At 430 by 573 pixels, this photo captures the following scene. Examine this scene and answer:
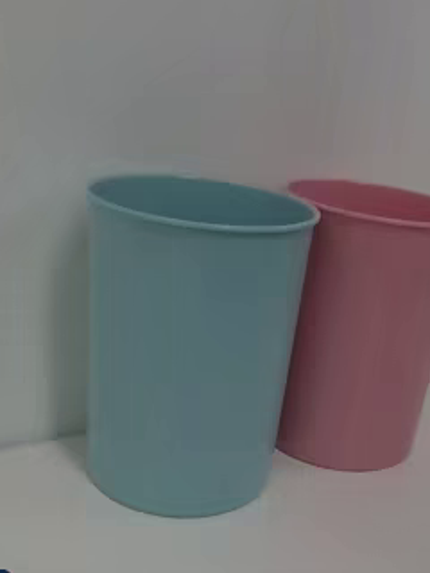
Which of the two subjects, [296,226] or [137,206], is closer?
[296,226]

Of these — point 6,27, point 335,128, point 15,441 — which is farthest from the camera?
point 335,128

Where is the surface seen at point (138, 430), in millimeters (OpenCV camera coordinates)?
(-52, 99, 481)

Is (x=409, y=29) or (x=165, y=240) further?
(x=409, y=29)

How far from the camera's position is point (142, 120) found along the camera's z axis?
558 mm

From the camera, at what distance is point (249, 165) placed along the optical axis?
62.0 cm

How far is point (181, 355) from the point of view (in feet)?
1.496

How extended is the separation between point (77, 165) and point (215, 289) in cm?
16.4

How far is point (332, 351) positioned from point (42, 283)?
22.8 centimetres

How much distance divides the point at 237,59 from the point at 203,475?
327 mm

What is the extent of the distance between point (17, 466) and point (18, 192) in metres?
0.203

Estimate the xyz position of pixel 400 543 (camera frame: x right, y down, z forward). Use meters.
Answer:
(0.134, 0.187, 0.483)

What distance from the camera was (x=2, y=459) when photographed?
550 mm

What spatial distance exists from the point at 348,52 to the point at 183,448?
15.00 inches

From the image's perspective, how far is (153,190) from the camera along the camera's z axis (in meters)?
0.565

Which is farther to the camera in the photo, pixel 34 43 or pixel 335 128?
pixel 335 128

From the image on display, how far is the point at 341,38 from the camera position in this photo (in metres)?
0.632

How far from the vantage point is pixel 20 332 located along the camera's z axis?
55.2cm

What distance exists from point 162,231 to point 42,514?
0.215 m

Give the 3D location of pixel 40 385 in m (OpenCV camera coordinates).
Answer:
(-0.138, 0.080, 0.570)

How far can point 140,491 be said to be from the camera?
1.618 ft

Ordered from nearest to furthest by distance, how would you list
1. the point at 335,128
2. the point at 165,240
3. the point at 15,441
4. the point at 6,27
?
the point at 165,240, the point at 6,27, the point at 15,441, the point at 335,128

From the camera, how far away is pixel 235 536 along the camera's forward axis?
0.479m
